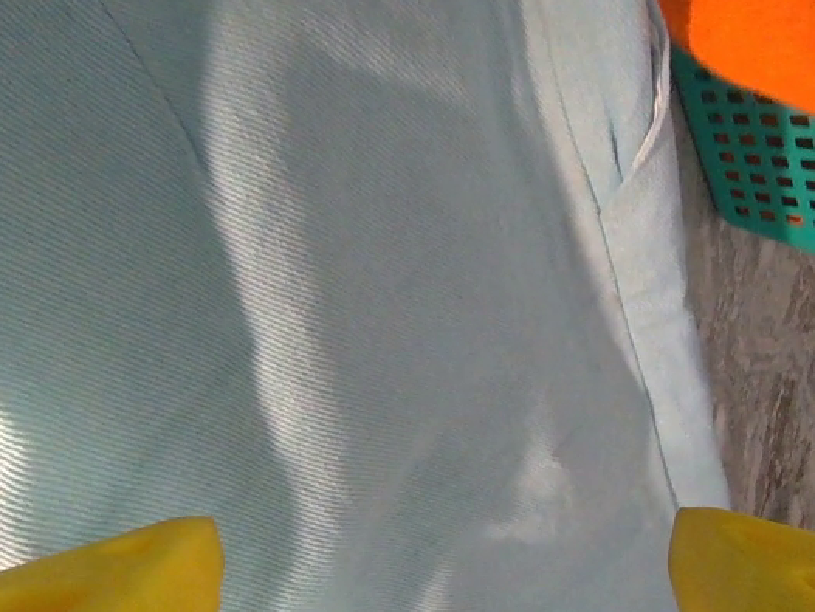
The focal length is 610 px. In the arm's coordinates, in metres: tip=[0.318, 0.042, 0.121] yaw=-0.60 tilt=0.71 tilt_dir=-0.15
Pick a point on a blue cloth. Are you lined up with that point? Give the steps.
Blue cloth: at (395, 332)
Where the gripper would land, going straight down: (265, 423)
Error right in the image ≈ 0.040 m
Error up in the image ≈ 0.018 m
Image right, in the arm's axes = (cos(yaw), sin(yaw)) = (cos(-0.60), sin(-0.60)) = (0.825, -0.565)
Image up, in the arm's axes = (-sin(yaw), cos(yaw)) = (0.565, 0.825)
Move = error right · image right + error up · image up = 0.040 · (0.825, -0.565) + 0.018 · (0.565, 0.825) = (0.043, -0.008) m
Goal = tip + move = (0.318, 0.042) + (0.043, -0.008) = (0.361, 0.034) m
Distance to move = √(0.043² + (-0.008)²) = 0.044 m
Lined up (within 0.02 m)? 0.044 ≥ 0.02, so no
